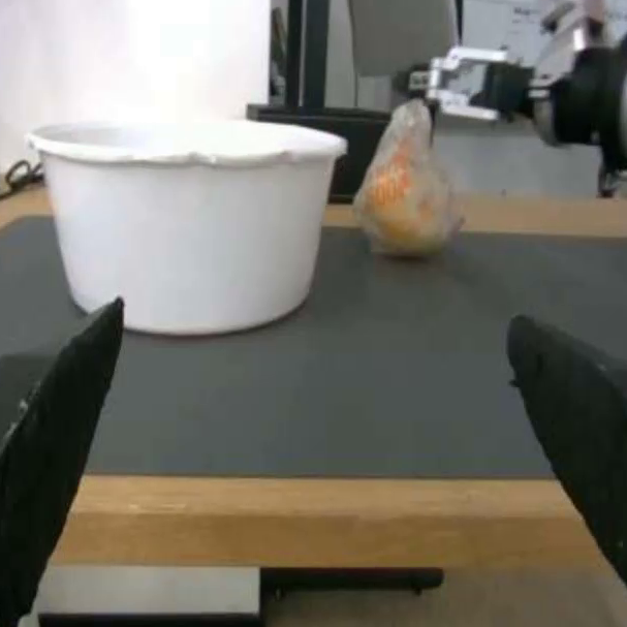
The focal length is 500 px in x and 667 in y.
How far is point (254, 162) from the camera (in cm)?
29.6
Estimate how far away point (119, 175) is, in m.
0.294
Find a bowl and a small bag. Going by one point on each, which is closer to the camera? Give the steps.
Bowl: pixel (189, 226), depth ≈ 30.5 cm
Small bag: pixel (405, 191), depth ≈ 46.2 cm
Compare the depths: 30.5 < 46.2
Answer: bowl
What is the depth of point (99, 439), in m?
0.250
